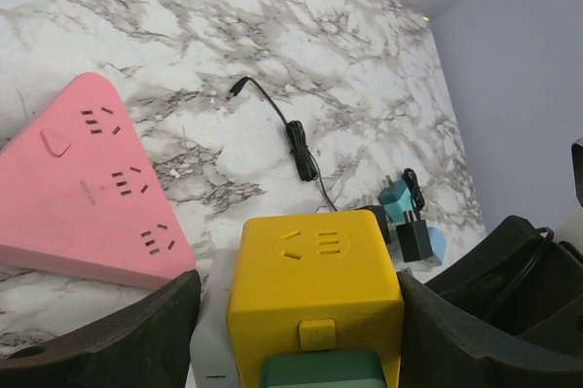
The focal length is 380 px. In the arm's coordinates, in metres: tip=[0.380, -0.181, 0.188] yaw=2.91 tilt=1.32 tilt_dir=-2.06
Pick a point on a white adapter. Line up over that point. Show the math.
White adapter: pixel (212, 359)
Spot straight below the gripper: (297, 281)
Offset right in the picture: about -0.027 m
Offset up in the picture: about -0.030 m
Picture right, in the arm's axes = (cos(yaw), sin(yaw)) = (cos(2.91), sin(2.91)) = (-0.973, 0.230)
Picture up, in the arm's axes = (-sin(yaw), cos(yaw)) = (-0.230, -0.973)
Move = offset right * picture right + offset up * picture up = -0.027 * (-0.973, 0.230) + (-0.030) * (-0.230, -0.973) = (0.033, 0.023) m
Target = tip + move = (0.380, -0.181) + (0.033, 0.023) = (0.413, -0.158) m
Length of the move = sqrt(0.033^2 + 0.023^2) = 0.040 m
Lined up before moving (within 0.02 m)? 0.040 >= 0.02, so no
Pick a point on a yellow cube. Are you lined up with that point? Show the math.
Yellow cube: pixel (314, 286)
Spot straight below the gripper: (297, 281)
Offset right in the picture: about -0.013 m (measured in the arm's xy plane; from this camera angle, the point appears right of the landing spot)
Offset up in the picture: about -0.007 m
Picture right, in the arm's axes = (cos(yaw), sin(yaw)) = (cos(2.91), sin(2.91)) = (-0.973, 0.230)
Picture up, in the arm's axes = (-sin(yaw), cos(yaw)) = (-0.230, -0.973)
Move = offset right * picture right + offset up * picture up = -0.013 * (-0.973, 0.230) + (-0.007) * (-0.230, -0.973) = (0.014, 0.004) m
Target = tip + move = (0.380, -0.181) + (0.014, 0.004) = (0.394, -0.177) m
Length of the move = sqrt(0.014^2 + 0.004^2) = 0.015 m
Lined up (within 0.02 m)? 0.015 < 0.02, so yes
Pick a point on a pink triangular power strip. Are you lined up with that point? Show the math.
Pink triangular power strip: pixel (88, 213)
Spot straight below the gripper: (297, 281)
Offset right in the picture: about -0.048 m
Offset up in the picture: about 0.052 m
Picture right, in the arm's axes = (cos(yaw), sin(yaw)) = (cos(2.91), sin(2.91)) = (-0.973, 0.230)
Picture up, in the arm's axes = (-sin(yaw), cos(yaw)) = (-0.230, -0.973)
Move = offset right * picture right + offset up * picture up = -0.048 * (-0.973, 0.230) + 0.052 * (-0.230, -0.973) = (0.035, -0.062) m
Target = tip + move = (0.380, -0.181) + (0.035, -0.062) = (0.415, -0.243) m
Length of the move = sqrt(0.035^2 + (-0.062)^2) = 0.071 m
Lined up (within 0.02 m)? 0.071 >= 0.02, so no
